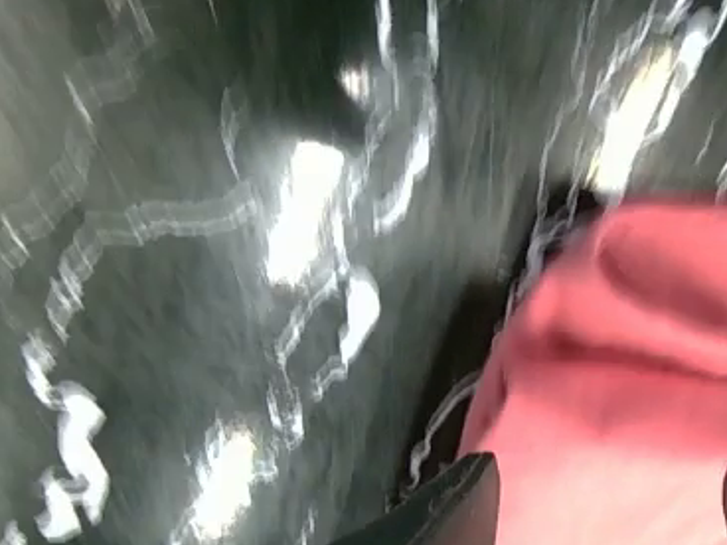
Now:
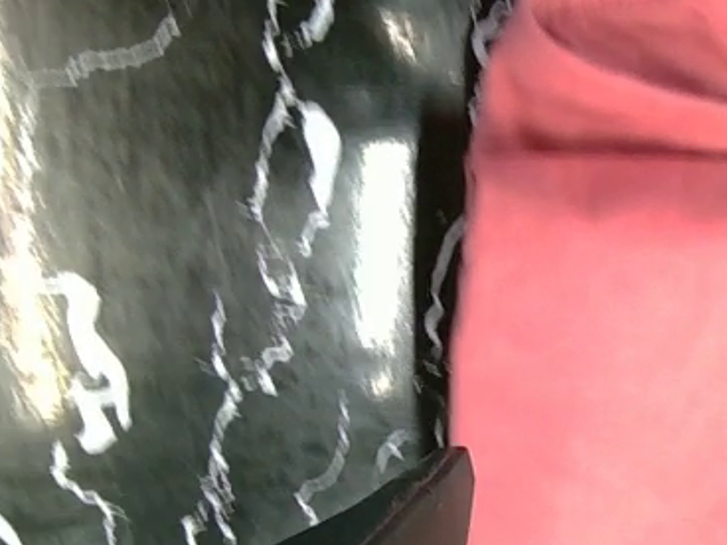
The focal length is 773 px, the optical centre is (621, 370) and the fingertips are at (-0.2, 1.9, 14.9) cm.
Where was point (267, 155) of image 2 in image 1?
[307, 317]
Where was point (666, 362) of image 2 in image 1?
[623, 531]
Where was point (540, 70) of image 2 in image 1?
[586, 286]
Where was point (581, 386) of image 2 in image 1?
out of view
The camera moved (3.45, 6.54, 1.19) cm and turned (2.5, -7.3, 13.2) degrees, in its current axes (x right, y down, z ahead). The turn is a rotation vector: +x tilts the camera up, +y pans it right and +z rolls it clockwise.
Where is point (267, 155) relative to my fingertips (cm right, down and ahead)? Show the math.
Same point in image 1: (307, 317)
Lens distortion: small
With the camera's turn undone = (307, 317) rotated by (-2.5, 7.3, -13.2) degrees = (416, 411)
Disparity in y = 411 - 155 = 256 px
Pixels from centre = 411 - 370 = 41 px
Depth = (focal length * move down - pixels from centre * move ahead) / disparity = (773 * 6.54 - 41 * 1.19) / 256 = (5055.42 - 48.79) / 256 = 5006.63 / 256 = 19.6 cm
Right of the camera = (x - centre x) * depth / focal length = (267 - 621) * 19.6 / 773 = -9.0 cm
Down from the camera = (y - centre y) * depth / focal length = (155 - 370) * 19.6 / 773 = -5.5 cm
From the fingertips = (right, down, depth) - fingertips = (-9.0, -5.5, 19.6) - (-0.2, 1.9, 14.9) = (-8.8, -7.4, 4.7) cm
Is that point where the fingertips would close? no
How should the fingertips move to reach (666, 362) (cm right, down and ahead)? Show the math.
Same point in image 1: (623, 531)
Lens distortion: small
With the camera's turn undone = (623, 531) rotated by (-2.5, 7.3, -13.2) degrees = (763, 552)
Disparity in y = 552 - 362 = 190 px
Pixels from centre = 552 - 370 = 182 px
Depth = (focal length * move down - pixels from centre * move ahead) / disparity = (773 * 6.54 - 182 * 1.19) / 190 = (5055.42 - 216.58) / 190 = 4838.84 / 190 = 25.5 cm
Right of the camera = (x - centre x) * depth / focal length = (666 - 621) * 25.5 / 773 = 1.5 cm
Down from the camera = (y - centre y) * depth / focal length = (362 - 370) * 25.5 / 773 = -0.3 cm
From the fingertips = (right, down, depth) - fingertips = (1.5, -0.3, 25.5) - (-0.2, 1.9, 14.9) = (1.7, -2.2, 10.6) cm
Is that point where the fingertips would close? no
